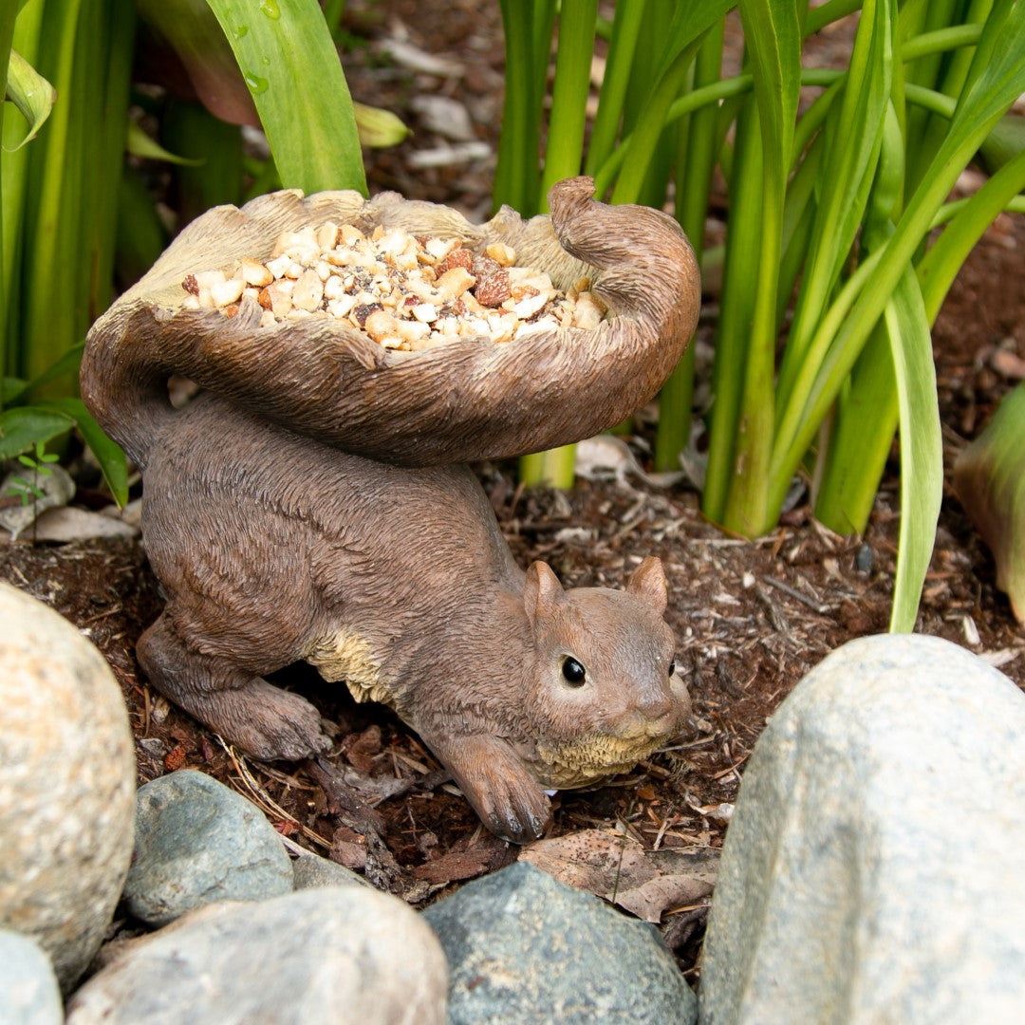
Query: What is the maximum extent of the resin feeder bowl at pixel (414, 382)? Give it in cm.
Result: 21.1 cm
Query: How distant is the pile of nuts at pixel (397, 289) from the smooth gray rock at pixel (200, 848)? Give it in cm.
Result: 21.2 cm
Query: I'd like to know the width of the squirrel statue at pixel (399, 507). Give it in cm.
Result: 25.0 cm
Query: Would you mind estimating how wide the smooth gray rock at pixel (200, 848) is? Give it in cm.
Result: 4.9 cm
